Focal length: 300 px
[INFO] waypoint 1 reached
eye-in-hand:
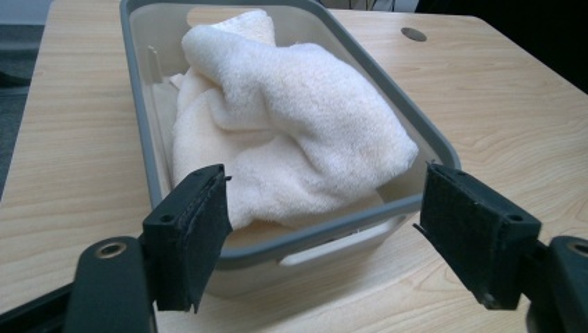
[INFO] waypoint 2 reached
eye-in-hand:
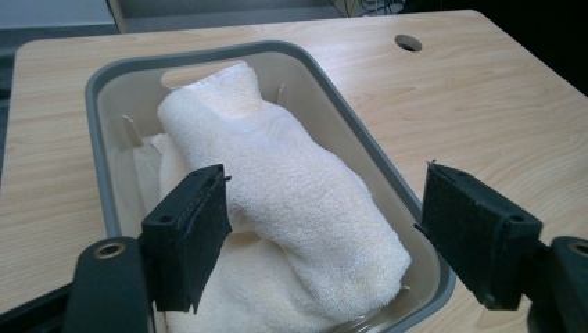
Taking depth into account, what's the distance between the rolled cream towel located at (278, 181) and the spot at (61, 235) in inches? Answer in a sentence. The straight-line distance between the rolled cream towel located at (278, 181) and the spot at (61, 235) is 7.9 in.
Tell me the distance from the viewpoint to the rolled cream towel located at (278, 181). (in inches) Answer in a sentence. The z-distance from the camera to the rolled cream towel located at (278, 181) is 6.9 in.
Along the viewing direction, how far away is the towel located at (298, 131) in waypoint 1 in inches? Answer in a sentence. The camera sees the towel located at (298, 131) in waypoint 1 at a depth of 7.4 in.
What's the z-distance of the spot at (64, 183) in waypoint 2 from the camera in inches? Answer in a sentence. Seen from the camera, the spot at (64, 183) in waypoint 2 lies at a depth of 10.6 in.
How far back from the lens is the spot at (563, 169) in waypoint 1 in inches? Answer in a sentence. The spot at (563, 169) in waypoint 1 has a depth from the camera of 14.5 in.
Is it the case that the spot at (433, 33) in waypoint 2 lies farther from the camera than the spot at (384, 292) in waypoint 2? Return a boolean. True
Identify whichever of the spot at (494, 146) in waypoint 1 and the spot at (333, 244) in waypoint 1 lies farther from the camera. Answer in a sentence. Between the spot at (494, 146) in waypoint 1 and the spot at (333, 244) in waypoint 1, the one lying at greater depth is the spot at (494, 146) in waypoint 1.
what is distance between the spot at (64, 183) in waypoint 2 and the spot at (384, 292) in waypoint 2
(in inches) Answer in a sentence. The segment joining the spot at (64, 183) in waypoint 2 and the spot at (384, 292) in waypoint 2 has a length of 11.1 in.
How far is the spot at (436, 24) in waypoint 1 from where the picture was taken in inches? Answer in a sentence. The spot at (436, 24) in waypoint 1 appears at a camera distance of 23.6 in.
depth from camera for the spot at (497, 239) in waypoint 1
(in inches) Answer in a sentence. The depth of the spot at (497, 239) in waypoint 1 is 2.7 in.
